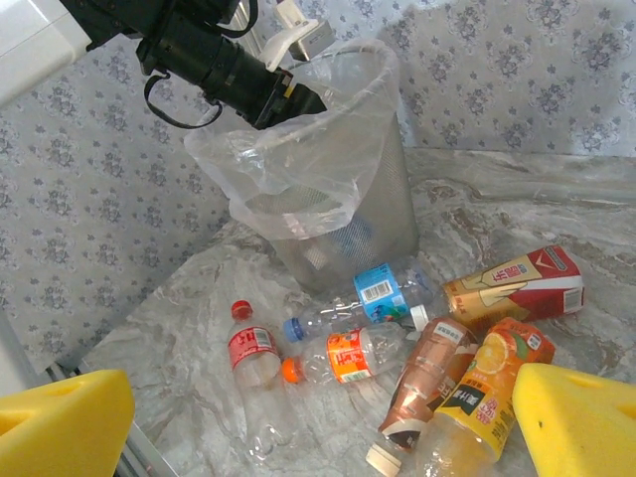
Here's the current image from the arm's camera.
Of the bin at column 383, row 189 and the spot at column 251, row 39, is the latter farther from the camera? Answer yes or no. Yes.
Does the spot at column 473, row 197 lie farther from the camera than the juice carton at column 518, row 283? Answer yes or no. Yes.
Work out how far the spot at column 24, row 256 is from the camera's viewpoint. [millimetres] Close to 656 millimetres.
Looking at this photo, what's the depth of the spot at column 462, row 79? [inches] It's 25.8 inches away.
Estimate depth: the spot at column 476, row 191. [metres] 0.646 metres, roughly.
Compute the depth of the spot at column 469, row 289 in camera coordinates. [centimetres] About 43.1 centimetres from the camera.
